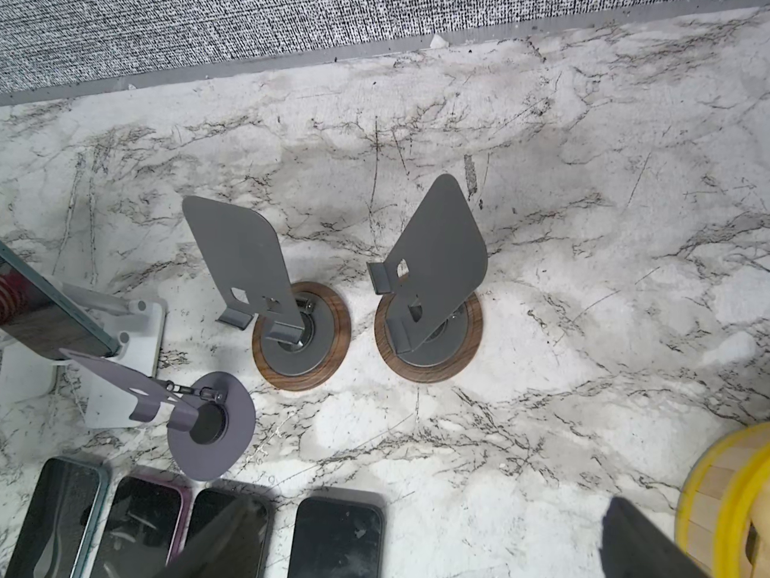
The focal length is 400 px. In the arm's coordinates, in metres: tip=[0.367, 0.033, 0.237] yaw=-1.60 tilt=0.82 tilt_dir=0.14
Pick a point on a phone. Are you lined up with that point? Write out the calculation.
Phone: at (338, 530)
Spot straight below the gripper: (481, 478)
Offset right in the image ≈ -0.111 m
Offset up in the image ≈ -0.035 m
Image right, in the arm's axes = (cos(yaw), sin(yaw)) = (cos(-1.60), sin(-1.60)) = (-0.029, -1.000)
Image up, in the arm's axes = (-sin(yaw), cos(yaw)) = (1.000, -0.029)
Move = offset right × image right + offset up × image up = -0.111 × (-0.029, -1.000) + (-0.035) × (1.000, -0.029) = (-0.032, 0.112) m
New position = tip + move = (0.367, 0.033) + (-0.032, 0.112) = (0.335, 0.145) m
Length of the move = √((-0.032)² + 0.112²) = 0.116 m
Lined up (within 0.02 m)? 0.116 ≥ 0.02, so no
